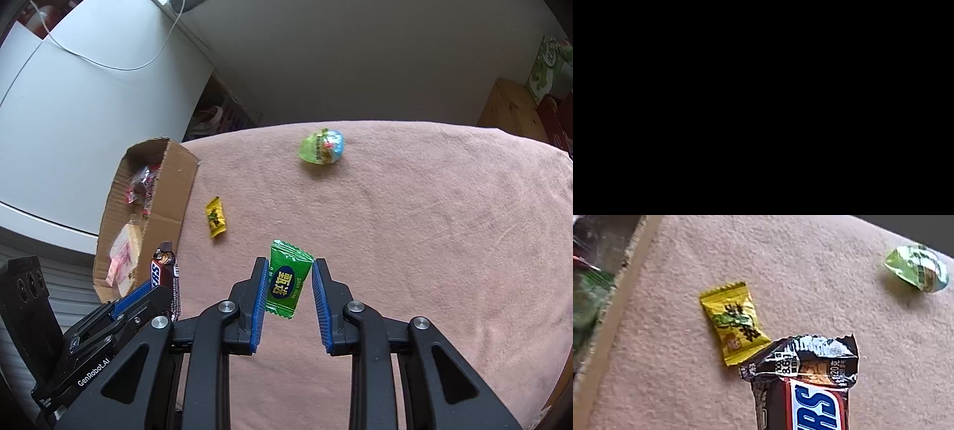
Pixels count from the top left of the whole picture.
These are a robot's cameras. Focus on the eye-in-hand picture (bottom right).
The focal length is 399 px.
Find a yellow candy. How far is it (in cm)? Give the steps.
Location: (733, 320)
Edge pixels: (713, 332), (757, 316)
Size in the image = √((757 − 713)² + (332 − 316)²) = 47 px
Actual size ≈ 2.6 cm
Depth = focal length × actual size ÷ size in the image = 399 × 2.6 ÷ 47 = 22.1 cm
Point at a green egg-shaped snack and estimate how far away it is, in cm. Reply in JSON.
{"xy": [916, 266], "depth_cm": 28.0}
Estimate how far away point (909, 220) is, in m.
0.844
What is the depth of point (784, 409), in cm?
11.9
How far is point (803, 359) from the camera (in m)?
0.133
